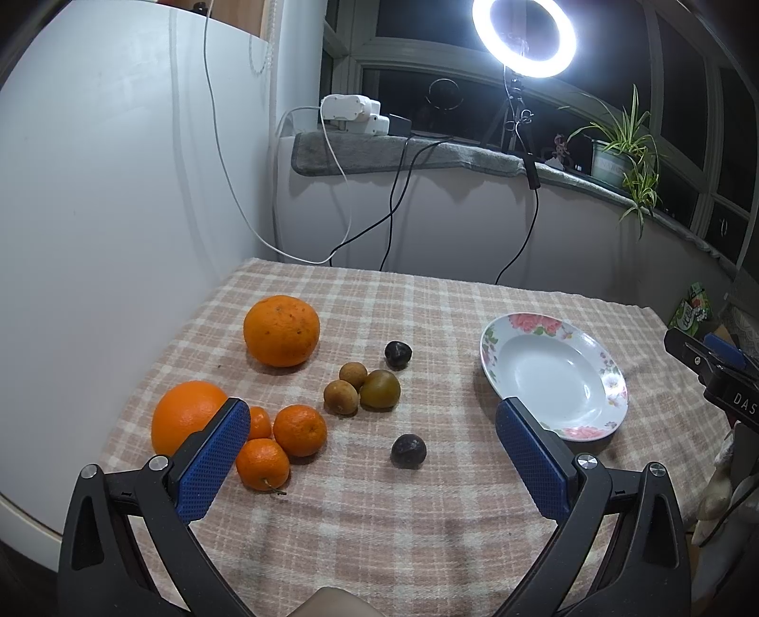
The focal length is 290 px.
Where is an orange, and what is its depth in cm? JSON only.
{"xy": [280, 328], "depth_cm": 24.4}
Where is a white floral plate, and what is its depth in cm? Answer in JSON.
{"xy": [565, 378], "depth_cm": 26.2}
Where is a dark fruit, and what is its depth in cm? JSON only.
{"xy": [409, 451], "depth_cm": 18.8}
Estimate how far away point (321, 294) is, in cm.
37.2
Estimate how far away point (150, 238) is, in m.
0.23
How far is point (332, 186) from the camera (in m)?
0.51
